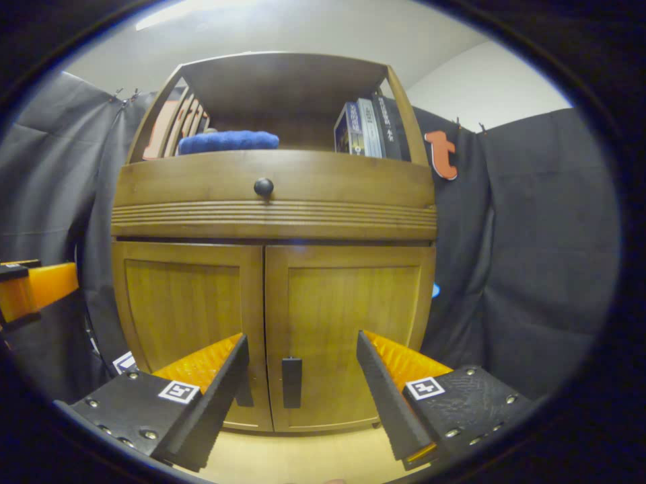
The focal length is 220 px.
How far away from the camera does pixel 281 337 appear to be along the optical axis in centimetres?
27.0

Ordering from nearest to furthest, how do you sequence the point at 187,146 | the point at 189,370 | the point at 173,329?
1. the point at 189,370
2. the point at 173,329
3. the point at 187,146

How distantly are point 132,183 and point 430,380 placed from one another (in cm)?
41.4

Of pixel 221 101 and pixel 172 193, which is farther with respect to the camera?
pixel 221 101

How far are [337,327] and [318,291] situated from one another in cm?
6.8

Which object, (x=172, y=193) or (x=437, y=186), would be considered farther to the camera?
(x=437, y=186)

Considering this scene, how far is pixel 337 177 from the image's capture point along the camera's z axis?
0.29 meters

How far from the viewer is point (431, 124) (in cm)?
81.4

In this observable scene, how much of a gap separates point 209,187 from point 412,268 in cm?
31.7

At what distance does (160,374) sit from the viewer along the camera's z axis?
0.221 feet

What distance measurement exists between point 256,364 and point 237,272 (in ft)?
0.54

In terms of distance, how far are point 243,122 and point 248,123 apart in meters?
0.02

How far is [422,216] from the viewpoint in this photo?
12.25 inches

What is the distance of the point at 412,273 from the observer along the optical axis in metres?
0.30

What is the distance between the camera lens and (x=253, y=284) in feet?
0.87

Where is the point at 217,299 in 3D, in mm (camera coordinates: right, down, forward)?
(-140, 88, 255)

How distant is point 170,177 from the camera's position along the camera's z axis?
24.1 cm

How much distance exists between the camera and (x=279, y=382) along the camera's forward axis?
0.27 metres

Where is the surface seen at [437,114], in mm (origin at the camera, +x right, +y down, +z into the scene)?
(654, -792, 871)

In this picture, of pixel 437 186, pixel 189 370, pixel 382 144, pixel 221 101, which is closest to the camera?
pixel 189 370

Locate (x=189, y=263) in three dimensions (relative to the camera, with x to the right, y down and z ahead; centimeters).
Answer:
(-17.6, 3.1, 24.6)

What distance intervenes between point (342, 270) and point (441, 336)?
857 millimetres

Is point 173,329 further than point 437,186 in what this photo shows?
No
